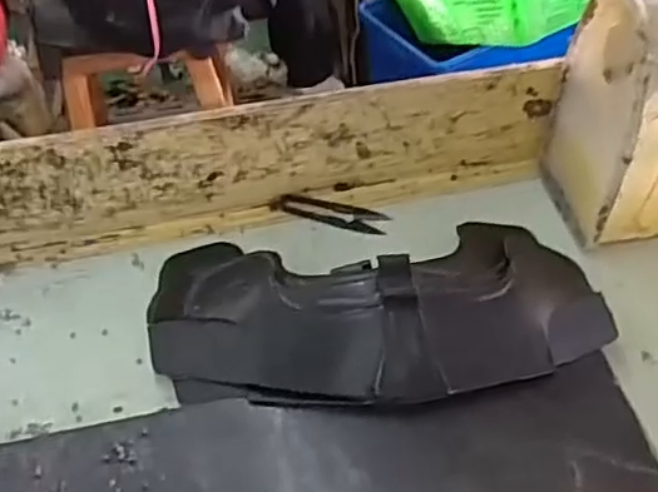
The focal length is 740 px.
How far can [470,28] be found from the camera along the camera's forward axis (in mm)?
1309

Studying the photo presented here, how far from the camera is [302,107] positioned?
600mm

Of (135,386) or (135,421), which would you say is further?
(135,386)

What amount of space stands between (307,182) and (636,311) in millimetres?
295

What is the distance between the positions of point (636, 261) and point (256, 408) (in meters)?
0.335

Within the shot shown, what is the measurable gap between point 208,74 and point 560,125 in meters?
0.885

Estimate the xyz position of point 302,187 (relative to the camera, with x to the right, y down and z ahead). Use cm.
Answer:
(-2.4, -5.4, 66.8)

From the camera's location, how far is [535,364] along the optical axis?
0.501m

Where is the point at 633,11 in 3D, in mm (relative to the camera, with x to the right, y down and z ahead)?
(206, -159, 491)

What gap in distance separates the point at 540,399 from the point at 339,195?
282 millimetres

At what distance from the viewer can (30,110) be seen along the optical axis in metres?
1.838

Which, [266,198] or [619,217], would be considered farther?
[266,198]

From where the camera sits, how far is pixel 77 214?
644 millimetres

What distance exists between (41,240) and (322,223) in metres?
0.252

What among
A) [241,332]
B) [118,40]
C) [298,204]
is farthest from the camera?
[118,40]

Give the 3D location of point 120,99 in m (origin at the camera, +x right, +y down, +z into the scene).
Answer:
(-0.572, -0.404, 2.019)

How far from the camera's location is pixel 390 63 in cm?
139.8

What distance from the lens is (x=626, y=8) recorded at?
50.7cm

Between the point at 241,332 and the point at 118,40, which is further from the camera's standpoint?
the point at 118,40

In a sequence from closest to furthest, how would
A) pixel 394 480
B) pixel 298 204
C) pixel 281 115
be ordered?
pixel 394 480 < pixel 281 115 < pixel 298 204

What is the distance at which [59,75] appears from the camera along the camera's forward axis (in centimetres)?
130.5

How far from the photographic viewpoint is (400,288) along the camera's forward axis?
50.9 centimetres

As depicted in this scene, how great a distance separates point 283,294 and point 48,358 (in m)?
0.198
